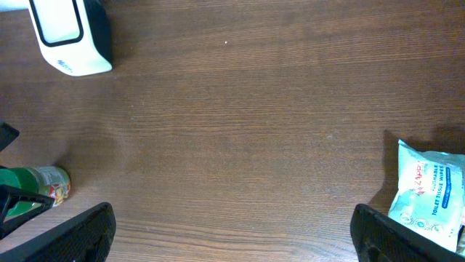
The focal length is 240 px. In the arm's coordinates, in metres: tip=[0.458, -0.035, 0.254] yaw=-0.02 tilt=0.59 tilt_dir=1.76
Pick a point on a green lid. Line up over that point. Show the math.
Green lid: pixel (17, 177)
Spot straight below the gripper: (255, 180)
Error right in the image ~ -0.313 m
Error up in the image ~ 0.004 m
Image right, in the arm's axes = (cos(yaw), sin(yaw)) = (cos(-0.02), sin(-0.02)) = (1.000, -0.020)
Image up, in the arm's axes = (-sin(yaw), cos(yaw)) = (0.020, 1.000)
Move = error right * image right + error up * image up = -0.313 * (1.000, -0.020) + 0.004 * (0.020, 1.000) = (-0.313, 0.010) m
Goal = tip + move = (0.458, -0.035) + (-0.313, 0.010) = (0.145, -0.025) m
Length of the move = sqrt((-0.313)**2 + 0.010**2) = 0.313 m
Lined up to begin with (within 0.02 m)? 0.313 >= 0.02, so no
